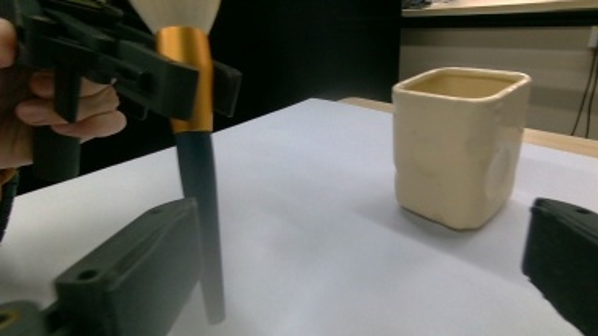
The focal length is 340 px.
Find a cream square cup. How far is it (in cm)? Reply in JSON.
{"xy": [459, 105], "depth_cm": 21.9}
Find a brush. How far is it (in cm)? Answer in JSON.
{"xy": [179, 19], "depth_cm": 15.7}
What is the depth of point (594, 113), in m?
1.21
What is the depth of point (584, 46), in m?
1.15
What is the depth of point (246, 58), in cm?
92.0
